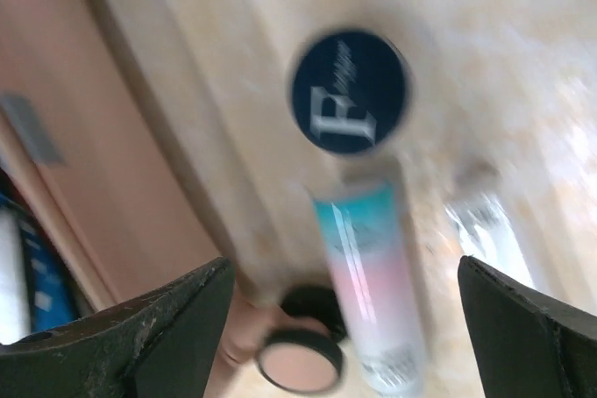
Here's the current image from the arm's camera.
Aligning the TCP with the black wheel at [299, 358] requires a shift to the left.
